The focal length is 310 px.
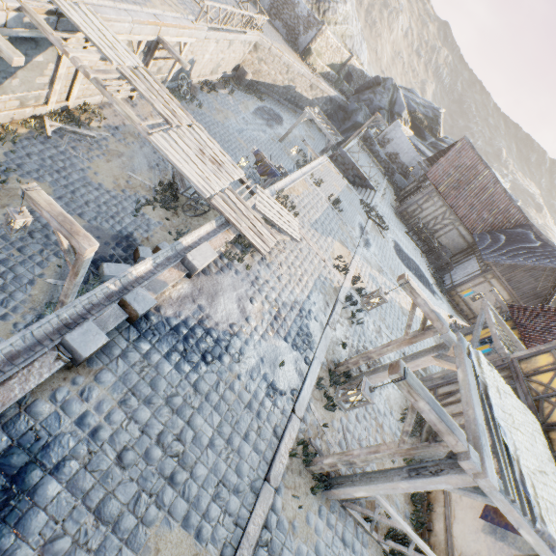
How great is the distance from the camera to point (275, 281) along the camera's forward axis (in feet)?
27.6

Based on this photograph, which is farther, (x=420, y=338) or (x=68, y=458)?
(x=420, y=338)

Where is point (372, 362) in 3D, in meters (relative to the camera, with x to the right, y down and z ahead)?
(2.92, 2.61, 9.75)

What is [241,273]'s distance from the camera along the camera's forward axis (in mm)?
7632

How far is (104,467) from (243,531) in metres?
2.32

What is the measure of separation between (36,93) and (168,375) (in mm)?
9935

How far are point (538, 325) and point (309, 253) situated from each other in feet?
36.6

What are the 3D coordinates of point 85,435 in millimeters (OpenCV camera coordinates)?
(-2480, 2025, 3990)

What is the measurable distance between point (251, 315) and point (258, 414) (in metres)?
2.13

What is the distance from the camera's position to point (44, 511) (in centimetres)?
343

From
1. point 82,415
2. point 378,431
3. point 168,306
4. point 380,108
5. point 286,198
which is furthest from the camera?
point 380,108

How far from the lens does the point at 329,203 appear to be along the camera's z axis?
46.8 ft

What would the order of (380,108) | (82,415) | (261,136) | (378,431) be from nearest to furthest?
(82,415)
(378,431)
(261,136)
(380,108)

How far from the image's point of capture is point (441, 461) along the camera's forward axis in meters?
4.87

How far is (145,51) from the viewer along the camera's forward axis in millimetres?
12034

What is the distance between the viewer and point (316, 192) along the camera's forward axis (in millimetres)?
13810

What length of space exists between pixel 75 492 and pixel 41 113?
11310 mm

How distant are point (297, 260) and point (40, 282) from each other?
22.6 ft

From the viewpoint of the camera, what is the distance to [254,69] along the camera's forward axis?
24.1 metres

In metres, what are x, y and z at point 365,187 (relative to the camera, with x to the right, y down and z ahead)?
(6.29, -6.54, 22.22)

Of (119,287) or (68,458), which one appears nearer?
(68,458)

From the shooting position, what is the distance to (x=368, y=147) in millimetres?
27107
